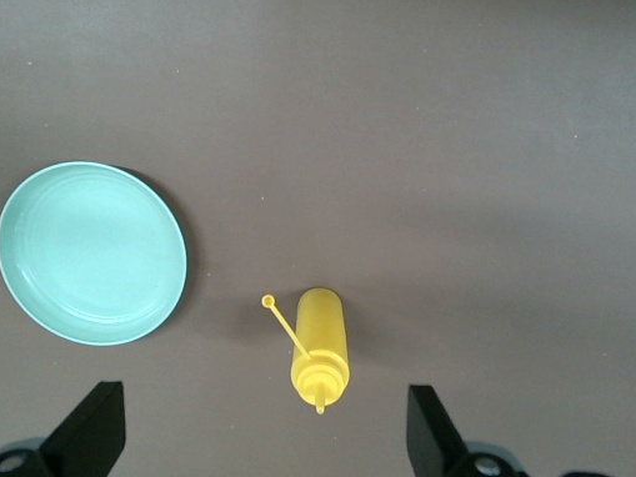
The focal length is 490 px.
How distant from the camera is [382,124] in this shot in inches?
18.61

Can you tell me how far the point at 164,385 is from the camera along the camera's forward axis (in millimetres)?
557

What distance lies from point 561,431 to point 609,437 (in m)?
0.055

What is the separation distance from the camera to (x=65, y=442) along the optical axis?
0.115 m

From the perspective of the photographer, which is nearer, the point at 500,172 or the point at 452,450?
the point at 452,450

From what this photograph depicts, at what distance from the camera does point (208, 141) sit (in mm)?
479

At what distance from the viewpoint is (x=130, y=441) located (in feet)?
1.898

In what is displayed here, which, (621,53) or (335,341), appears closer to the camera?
(335,341)

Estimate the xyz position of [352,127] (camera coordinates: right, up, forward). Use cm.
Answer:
(3.4, 10.9, 47.4)

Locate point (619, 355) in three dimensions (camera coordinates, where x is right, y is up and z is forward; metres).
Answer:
(0.327, -0.127, 0.538)

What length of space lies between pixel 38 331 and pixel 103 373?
0.087 meters

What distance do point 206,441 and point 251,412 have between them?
0.069m

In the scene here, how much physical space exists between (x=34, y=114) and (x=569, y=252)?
56.6cm

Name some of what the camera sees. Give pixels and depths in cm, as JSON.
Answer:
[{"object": "yellow mustard bottle", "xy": [316, 345], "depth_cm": 40.6}, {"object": "mint-green plate", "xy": [91, 251], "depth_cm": 50.7}]

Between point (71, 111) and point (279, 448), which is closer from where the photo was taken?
point (71, 111)

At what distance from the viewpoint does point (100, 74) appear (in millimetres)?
462

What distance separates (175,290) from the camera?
0.503 meters

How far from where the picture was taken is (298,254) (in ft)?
1.676
